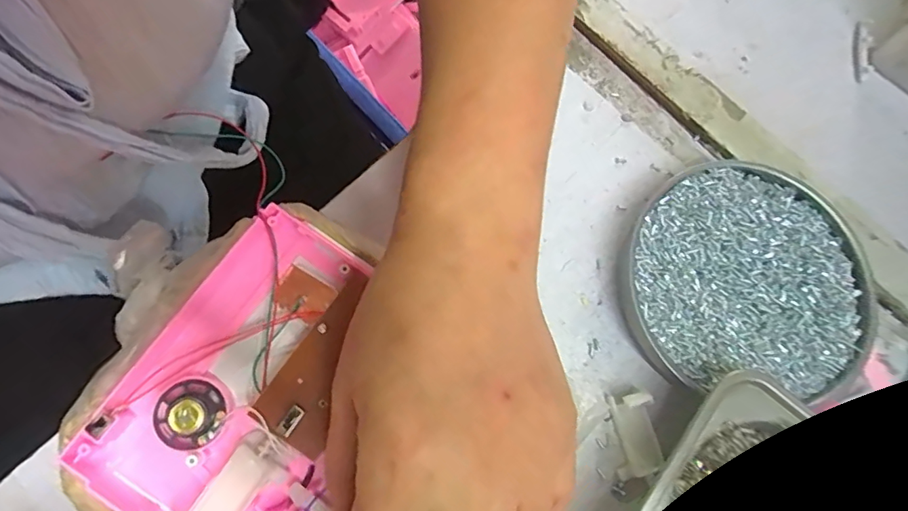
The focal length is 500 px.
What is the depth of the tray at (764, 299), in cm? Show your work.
Opposite edges: (620, 289), (874, 289)
Actual size ≈ 13.9 cm
Size in pixels = 874 - 620 = 254 px
Depth = focal length × actual size / size in pixels = 500 × 13.9 / 254 = 27.4 cm
